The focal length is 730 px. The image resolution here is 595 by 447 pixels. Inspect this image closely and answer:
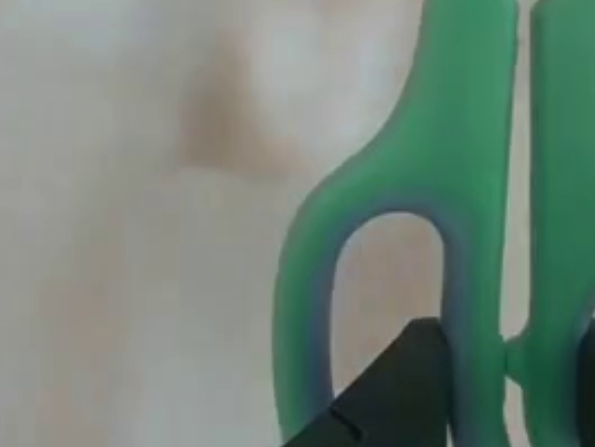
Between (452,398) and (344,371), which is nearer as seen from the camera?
(452,398)

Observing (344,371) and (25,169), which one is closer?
(25,169)

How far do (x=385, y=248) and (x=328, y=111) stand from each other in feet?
0.12

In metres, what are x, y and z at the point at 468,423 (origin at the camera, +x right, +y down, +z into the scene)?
(0.023, 0.026, 0.094)

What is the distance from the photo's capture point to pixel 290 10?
17.2 centimetres

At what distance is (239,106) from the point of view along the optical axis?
0.17 m

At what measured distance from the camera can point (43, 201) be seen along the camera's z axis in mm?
163

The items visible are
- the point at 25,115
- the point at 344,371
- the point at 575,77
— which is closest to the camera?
the point at 575,77

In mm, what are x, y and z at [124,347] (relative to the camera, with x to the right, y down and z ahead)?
(-37, 27, 171)

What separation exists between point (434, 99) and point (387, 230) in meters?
0.10

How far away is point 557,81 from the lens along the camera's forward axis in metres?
0.09

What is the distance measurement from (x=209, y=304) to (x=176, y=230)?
1.9 cm

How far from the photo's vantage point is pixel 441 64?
0.296 ft

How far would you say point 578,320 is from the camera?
0.294ft

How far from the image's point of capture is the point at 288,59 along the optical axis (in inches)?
6.83

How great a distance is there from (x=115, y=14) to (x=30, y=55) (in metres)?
0.02

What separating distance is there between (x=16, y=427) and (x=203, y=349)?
0.04 meters

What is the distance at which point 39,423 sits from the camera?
16.8 cm

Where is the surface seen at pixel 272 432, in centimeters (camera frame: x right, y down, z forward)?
(-0.5, 5.1, 18.2)

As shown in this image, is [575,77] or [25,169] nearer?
[575,77]

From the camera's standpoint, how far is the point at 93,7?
161mm

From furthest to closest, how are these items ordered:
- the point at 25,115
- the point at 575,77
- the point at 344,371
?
the point at 344,371 > the point at 25,115 > the point at 575,77
